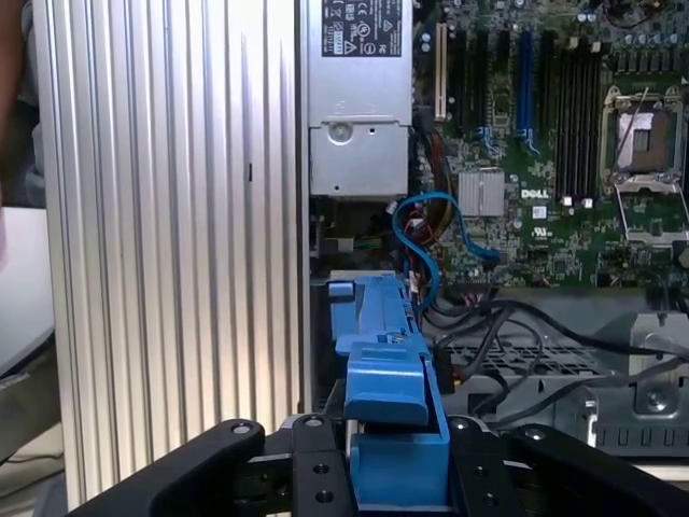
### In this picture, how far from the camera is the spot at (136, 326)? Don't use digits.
Forty-five centimetres.

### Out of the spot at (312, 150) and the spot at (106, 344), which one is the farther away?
The spot at (106, 344).

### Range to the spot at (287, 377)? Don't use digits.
Forty-five centimetres.

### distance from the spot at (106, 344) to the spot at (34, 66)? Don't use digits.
Forty centimetres.

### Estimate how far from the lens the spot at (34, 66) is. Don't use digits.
Fifty-six centimetres.

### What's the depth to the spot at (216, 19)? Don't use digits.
Forty-two centimetres.

